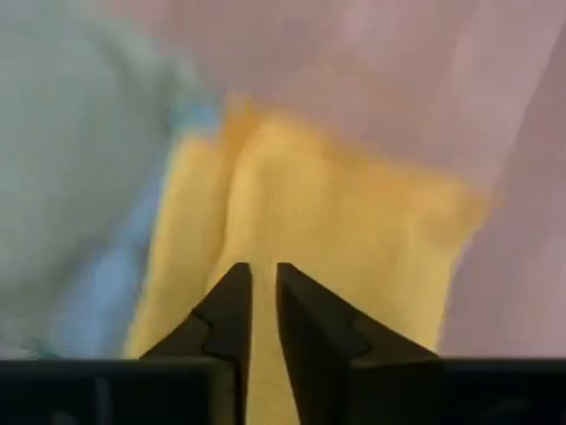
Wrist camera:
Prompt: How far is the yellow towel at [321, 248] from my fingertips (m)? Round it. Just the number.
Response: 0.05

